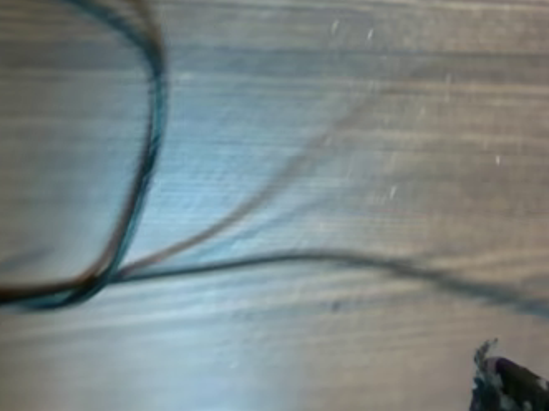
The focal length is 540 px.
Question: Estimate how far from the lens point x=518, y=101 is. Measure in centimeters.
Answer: ~21.1 centimeters

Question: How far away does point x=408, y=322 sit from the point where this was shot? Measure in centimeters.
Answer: ~28.0 centimeters

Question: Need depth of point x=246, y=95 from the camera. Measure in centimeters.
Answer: ~19.3 centimeters

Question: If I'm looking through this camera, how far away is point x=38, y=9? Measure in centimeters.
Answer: ~16.5 centimeters

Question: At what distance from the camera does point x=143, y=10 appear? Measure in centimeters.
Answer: ~17.0 centimeters

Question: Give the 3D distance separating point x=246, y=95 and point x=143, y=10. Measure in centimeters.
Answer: ~4.6 centimeters

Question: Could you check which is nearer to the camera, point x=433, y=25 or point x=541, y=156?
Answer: point x=433, y=25

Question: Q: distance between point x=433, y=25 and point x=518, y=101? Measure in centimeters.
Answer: ~4.9 centimeters

